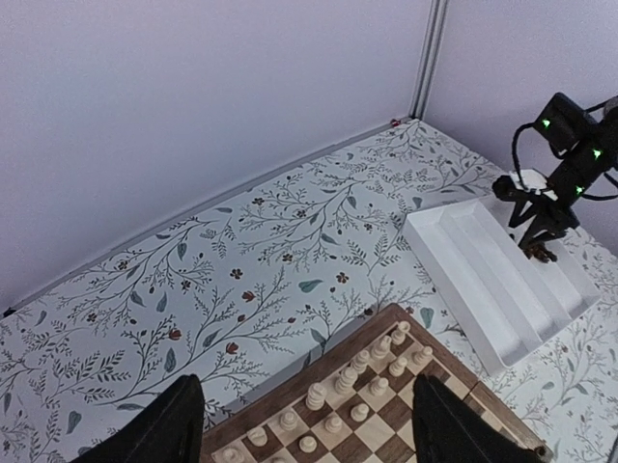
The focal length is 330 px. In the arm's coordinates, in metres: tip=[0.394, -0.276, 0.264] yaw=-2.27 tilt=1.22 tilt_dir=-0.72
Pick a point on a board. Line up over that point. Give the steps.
Board: at (379, 439)
Where the gripper would land: (294, 455)
Offset right in the picture ≈ 0.083 m
Offset up in the picture ≈ 0.013 m
Picture right, in the arm's axes = (cos(yaw), sin(yaw)) = (cos(-2.27), sin(-2.27)) = (-0.644, -0.765)
Picture up, in the arm's axes = (-sin(yaw), cos(yaw)) = (0.765, -0.644)
Move = offset right · picture right + offset up · picture up = 0.083 · (-0.644, -0.765) + 0.013 · (0.765, -0.644) = (-0.044, -0.072) m
New position = tip + move = (0.394, -0.276) + (-0.044, -0.072) = (0.350, -0.348) m
Length of the move = √((-0.044)² + (-0.072)²) = 0.084 m
Lined up before the move (within 0.02 m)? 0.084 ≥ 0.02, so no
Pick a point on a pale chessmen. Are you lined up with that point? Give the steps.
Pale chessmen: at (349, 376)
Where the gripper would land: (294, 455)
Offset right in the picture ≈ 0.053 m
Offset up in the picture ≈ 0.077 m
Picture right, in the arm's axes = (cos(yaw), sin(yaw)) = (cos(-2.27), sin(-2.27)) = (-0.644, -0.765)
Picture up, in the arm's axes = (-sin(yaw), cos(yaw)) = (0.765, -0.644)
Move = offset right · picture right + offset up · picture up = 0.053 · (-0.644, -0.765) + 0.077 · (0.765, -0.644) = (0.025, -0.090) m
New position = tip + move = (0.394, -0.276) + (0.025, -0.090) = (0.419, -0.366) m
Length of the move = √(0.025² + (-0.090)²) = 0.093 m
Lined up (within 0.02 m)? 0.093 ≥ 0.02, so no
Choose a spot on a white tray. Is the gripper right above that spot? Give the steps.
White tray: at (509, 301)
Where the gripper would land: (294, 455)
Offset right in the picture ≈ 0.289 m
Offset up in the picture ≈ 0.170 m
Picture right, in the arm's axes = (cos(yaw), sin(yaw)) = (cos(-2.27), sin(-2.27)) = (-0.644, -0.765)
Picture up, in the arm's axes = (-sin(yaw), cos(yaw)) = (0.765, -0.644)
Move = offset right · picture right + offset up · picture up = 0.289 · (-0.644, -0.765) + 0.170 · (0.765, -0.644) = (-0.056, -0.331) m
New position = tip + move = (0.394, -0.276) + (-0.056, -0.331) = (0.338, -0.607) m
Length of the move = √((-0.056)² + (-0.331)²) = 0.336 m
Lined up (within 0.02 m)? 0.336 ≥ 0.02, so no
